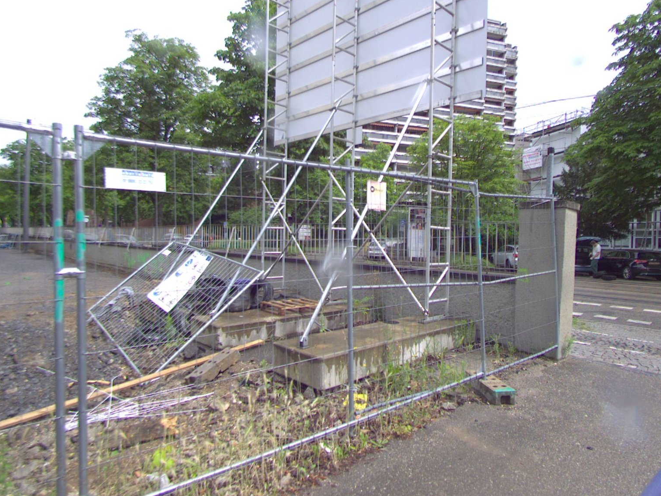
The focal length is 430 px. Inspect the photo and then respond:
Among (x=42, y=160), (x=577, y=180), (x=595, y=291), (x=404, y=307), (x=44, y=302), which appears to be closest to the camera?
(x=404, y=307)

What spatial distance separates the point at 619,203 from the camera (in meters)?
25.8

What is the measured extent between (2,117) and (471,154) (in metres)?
30.3

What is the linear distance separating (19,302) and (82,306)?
1451mm

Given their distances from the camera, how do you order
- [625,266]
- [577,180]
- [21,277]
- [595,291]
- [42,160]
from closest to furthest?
1. [595,291]
2. [21,277]
3. [625,266]
4. [577,180]
5. [42,160]

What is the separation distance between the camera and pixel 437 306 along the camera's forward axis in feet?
22.2

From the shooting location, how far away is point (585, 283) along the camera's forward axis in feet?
54.9

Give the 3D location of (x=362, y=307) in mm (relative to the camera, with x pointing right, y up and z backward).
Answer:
(544, -967, -7303)

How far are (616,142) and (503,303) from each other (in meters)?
18.0

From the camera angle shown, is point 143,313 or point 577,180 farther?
point 577,180

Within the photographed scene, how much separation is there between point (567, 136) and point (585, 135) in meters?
18.4

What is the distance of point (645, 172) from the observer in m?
22.4

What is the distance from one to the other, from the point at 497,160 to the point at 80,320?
88.5 ft

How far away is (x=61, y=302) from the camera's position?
916 centimetres

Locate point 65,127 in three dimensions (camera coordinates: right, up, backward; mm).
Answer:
(-1271, 555, -2092)

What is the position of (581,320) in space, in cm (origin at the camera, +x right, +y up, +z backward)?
(544, -150, -925)

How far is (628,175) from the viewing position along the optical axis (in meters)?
23.0

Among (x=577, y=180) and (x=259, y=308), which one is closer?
(x=259, y=308)

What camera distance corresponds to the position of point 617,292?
14.3 metres

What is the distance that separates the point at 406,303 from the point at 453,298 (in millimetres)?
859

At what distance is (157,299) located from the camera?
6690 millimetres

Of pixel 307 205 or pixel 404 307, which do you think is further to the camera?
pixel 307 205

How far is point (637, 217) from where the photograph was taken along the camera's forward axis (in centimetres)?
2697
